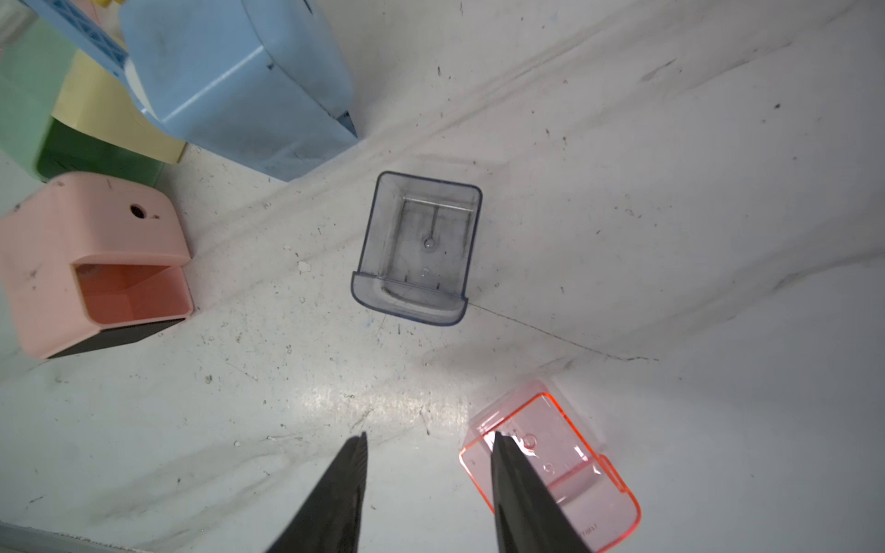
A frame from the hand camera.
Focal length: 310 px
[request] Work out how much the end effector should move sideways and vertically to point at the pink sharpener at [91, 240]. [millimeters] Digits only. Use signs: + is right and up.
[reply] [-167, 35]
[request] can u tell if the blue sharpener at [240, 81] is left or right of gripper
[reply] left
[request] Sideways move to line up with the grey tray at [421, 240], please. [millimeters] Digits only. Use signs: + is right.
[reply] -6
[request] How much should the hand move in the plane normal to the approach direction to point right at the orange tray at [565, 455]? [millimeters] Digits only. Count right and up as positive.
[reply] [69, -60]
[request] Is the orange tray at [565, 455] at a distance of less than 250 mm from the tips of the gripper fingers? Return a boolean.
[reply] True
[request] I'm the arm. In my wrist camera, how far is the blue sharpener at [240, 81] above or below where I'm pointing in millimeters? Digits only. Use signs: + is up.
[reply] 97
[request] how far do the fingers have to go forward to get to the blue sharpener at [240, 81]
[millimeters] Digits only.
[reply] 62
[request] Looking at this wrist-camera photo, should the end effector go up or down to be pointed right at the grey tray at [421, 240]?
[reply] up
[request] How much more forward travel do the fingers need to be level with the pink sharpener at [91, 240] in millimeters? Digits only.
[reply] 78
